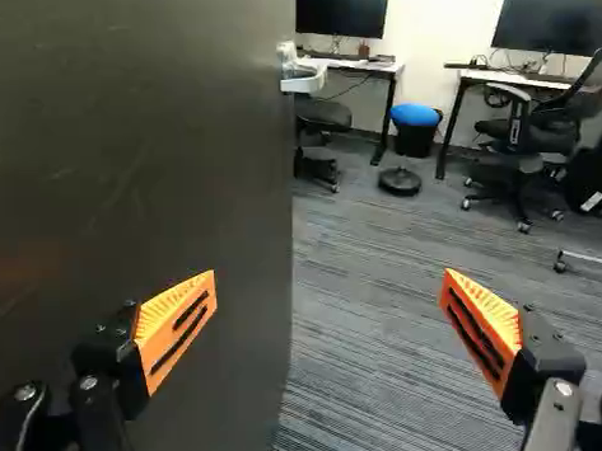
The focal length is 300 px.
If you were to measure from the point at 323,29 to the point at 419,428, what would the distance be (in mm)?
2773

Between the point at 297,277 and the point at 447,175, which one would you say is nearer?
the point at 297,277

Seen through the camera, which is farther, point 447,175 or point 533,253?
point 447,175

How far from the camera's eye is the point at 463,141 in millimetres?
2683

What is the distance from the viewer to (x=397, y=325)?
49.88 inches

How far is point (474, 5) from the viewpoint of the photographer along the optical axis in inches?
84.05

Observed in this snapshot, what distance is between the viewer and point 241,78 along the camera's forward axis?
0.328 m

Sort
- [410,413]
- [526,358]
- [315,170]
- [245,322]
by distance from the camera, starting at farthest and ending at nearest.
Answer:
[315,170] > [410,413] > [245,322] > [526,358]

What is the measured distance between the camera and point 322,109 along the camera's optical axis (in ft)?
6.500

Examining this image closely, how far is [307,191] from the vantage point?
2179 millimetres

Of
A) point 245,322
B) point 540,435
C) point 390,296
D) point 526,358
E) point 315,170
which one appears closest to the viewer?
point 540,435

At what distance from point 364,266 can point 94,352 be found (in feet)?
4.941

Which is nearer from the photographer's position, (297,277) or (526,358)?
(526,358)

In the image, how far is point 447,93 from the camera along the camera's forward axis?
8.316 ft

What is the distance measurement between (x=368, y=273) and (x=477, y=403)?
67.1cm

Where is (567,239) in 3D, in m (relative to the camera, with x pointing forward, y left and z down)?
(1.755, -1.637, 0.086)

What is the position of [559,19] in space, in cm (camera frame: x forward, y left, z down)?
(183.1, -173.9, -139.0)

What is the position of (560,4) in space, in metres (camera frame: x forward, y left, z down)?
(1.783, -1.712, -1.463)

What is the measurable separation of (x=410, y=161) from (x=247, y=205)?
2.531 meters

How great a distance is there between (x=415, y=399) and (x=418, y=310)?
390 mm

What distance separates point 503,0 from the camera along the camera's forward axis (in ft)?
6.731

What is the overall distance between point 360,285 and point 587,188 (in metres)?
1.948

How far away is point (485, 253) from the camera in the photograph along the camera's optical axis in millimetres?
1652
